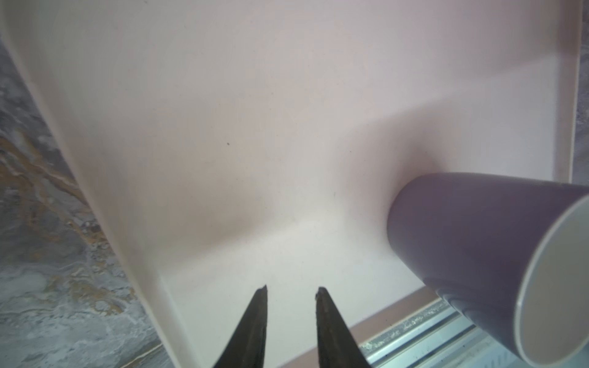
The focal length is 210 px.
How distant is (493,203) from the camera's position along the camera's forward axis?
0.11 metres

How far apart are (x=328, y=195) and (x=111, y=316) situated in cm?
15.7

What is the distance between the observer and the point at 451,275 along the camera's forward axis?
0.381 ft

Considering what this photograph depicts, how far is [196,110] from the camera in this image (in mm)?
118

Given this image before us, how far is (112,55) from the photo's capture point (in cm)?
10.4

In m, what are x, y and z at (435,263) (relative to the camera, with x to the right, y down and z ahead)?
(0.087, 0.047, 0.126)

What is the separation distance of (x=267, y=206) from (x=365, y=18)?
0.434 feet

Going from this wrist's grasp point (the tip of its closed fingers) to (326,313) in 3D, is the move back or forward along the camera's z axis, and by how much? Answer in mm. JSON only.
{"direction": "back", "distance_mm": 19}

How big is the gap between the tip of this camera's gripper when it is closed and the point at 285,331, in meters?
0.09

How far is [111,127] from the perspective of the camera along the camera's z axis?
0.11 meters

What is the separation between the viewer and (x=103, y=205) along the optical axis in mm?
115

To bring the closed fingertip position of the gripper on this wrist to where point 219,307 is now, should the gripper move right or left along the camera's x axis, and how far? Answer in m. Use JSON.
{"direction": "left", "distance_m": 0.050}

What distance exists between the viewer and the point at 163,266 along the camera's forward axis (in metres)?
0.13

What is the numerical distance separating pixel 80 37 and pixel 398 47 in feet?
0.60

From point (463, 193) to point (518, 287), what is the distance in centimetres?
5.1

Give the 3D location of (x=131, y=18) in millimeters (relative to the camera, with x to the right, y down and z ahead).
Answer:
(-81, -76, 104)

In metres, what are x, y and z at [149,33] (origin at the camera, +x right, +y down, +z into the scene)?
(-0.074, -0.071, 0.107)

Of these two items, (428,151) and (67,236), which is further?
(428,151)

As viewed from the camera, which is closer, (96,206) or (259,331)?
(259,331)

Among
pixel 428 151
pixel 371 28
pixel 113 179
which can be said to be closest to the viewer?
pixel 113 179

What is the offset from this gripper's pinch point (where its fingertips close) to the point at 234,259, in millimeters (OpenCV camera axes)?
(-39, -1, 46)

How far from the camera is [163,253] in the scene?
12.7 cm

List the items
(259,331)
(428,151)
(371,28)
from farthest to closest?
(428,151), (371,28), (259,331)

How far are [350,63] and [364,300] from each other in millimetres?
176

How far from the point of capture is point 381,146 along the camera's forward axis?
155 mm

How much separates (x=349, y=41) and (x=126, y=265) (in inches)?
7.40
